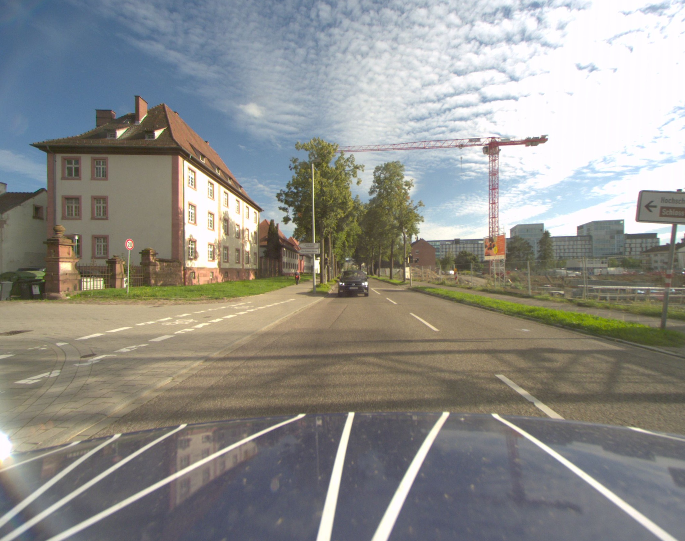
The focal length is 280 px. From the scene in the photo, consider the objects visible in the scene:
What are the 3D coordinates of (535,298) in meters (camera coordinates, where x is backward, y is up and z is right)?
(-14.30, -1.45, 10.12)

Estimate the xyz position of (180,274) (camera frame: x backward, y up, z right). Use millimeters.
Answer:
(-23953, -390, -13533)

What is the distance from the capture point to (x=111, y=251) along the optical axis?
79.6 ft

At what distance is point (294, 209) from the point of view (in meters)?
23.8

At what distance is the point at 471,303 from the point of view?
13.2m

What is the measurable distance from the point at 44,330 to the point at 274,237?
177 ft

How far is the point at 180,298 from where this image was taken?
15495 millimetres

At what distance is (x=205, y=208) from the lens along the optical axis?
94.0 ft

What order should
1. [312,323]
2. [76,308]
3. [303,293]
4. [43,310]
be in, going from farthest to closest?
[303,293] > [76,308] > [43,310] > [312,323]

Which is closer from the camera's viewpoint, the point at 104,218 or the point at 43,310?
the point at 43,310

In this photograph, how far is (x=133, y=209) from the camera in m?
24.2

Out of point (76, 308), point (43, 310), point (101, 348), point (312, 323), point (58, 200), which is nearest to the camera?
point (101, 348)

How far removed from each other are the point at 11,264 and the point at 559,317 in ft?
127

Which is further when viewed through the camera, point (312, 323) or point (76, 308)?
point (76, 308)

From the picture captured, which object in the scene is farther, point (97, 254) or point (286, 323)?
point (97, 254)

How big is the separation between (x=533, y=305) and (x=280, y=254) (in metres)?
53.7

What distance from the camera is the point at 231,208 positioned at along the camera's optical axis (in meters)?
35.1

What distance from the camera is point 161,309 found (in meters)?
12.4

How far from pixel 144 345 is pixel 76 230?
1019 inches

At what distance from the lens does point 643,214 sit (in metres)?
5.96

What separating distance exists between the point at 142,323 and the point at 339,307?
6.81m

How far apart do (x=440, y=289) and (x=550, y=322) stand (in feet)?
47.7

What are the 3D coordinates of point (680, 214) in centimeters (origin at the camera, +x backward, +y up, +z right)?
(-587, 123, 741)
